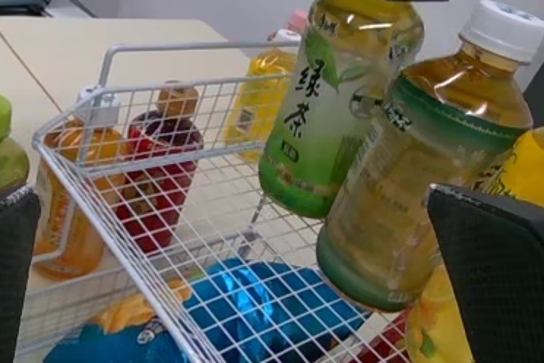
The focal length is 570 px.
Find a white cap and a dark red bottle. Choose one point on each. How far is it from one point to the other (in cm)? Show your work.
White cap: at (506, 31), depth ~ 22.6 cm
Dark red bottle: at (165, 132), depth ~ 42.1 cm
Difference across the image ~ 14.9 cm
Depth difference = 42.1 - 22.6 = 19.5 cm
Straight-line distance = sqrt(difference across the image**2 + depth difference**2) = sqrt(14.9**2 + 19.5**2) = 24.5 cm
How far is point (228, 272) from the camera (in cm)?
33.9
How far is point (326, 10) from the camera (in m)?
0.28
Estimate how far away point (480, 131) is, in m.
0.23
